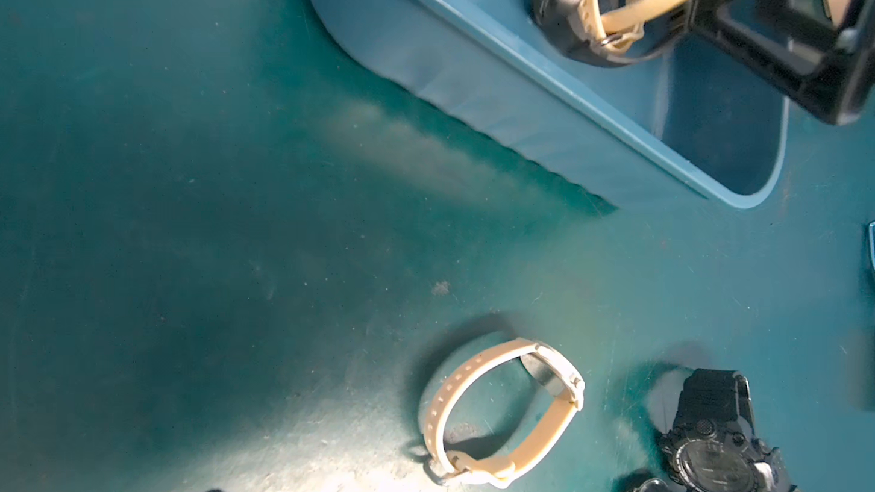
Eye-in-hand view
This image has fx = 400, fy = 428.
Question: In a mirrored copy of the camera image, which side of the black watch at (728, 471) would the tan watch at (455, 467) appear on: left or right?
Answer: right

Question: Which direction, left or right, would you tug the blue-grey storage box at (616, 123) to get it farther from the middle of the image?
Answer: right

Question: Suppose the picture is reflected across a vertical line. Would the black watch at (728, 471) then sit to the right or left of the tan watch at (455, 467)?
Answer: left

